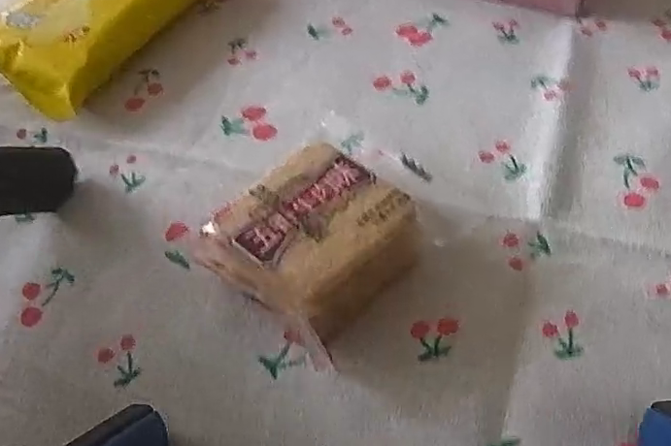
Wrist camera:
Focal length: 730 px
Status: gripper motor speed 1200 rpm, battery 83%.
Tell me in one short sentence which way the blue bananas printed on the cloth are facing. The cloth isn't printed with blue bananas; it has red cherries with green leaves.
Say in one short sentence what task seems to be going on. The gripper seems to be moving in to pick up a small wrapped snack from a cloth-covered surface.
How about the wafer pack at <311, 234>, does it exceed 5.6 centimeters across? no
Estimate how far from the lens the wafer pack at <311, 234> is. ~15.6 centimeters
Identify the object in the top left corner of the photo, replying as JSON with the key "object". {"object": "yellow plastic package"}
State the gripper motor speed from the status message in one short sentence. The gripper motor speed is 1200 rpm.
